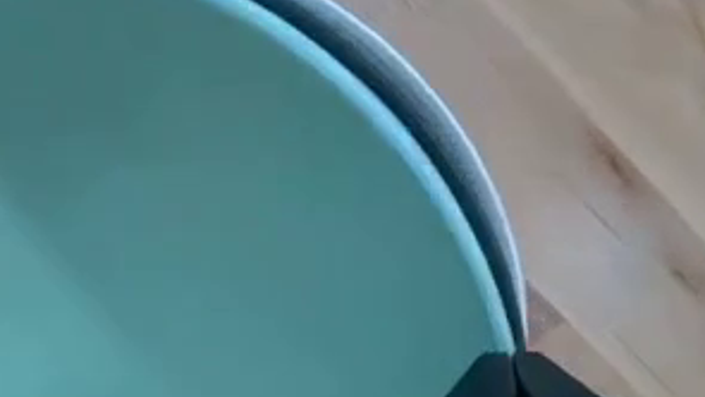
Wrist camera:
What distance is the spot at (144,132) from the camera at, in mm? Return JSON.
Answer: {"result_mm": 151}
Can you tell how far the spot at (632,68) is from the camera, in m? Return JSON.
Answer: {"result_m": 0.20}
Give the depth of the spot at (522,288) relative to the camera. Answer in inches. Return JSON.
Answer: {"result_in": 9}
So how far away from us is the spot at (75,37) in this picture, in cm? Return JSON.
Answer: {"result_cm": 13}
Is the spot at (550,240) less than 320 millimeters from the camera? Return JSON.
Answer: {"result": true}
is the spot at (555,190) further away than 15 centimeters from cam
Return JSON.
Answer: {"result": true}
